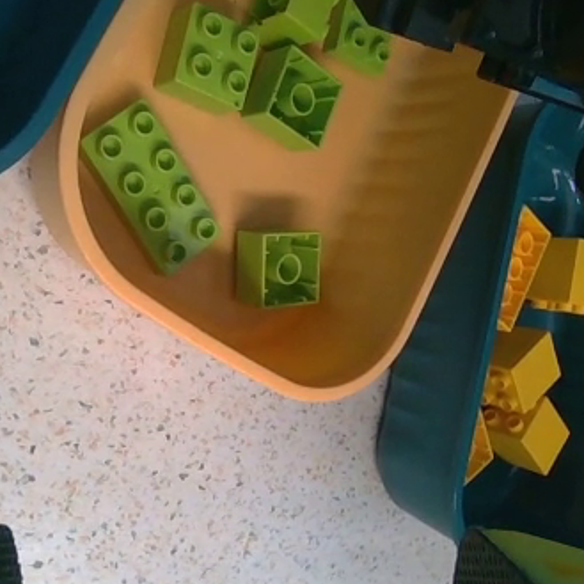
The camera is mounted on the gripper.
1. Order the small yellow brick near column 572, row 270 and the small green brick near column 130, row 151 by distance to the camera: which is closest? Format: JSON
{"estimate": "small green brick"}
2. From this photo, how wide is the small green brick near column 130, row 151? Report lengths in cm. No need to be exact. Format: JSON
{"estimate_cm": 3}
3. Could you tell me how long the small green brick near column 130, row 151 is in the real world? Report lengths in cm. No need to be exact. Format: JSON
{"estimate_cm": 6}
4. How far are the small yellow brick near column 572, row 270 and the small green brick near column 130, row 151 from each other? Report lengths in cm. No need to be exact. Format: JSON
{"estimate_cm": 27}
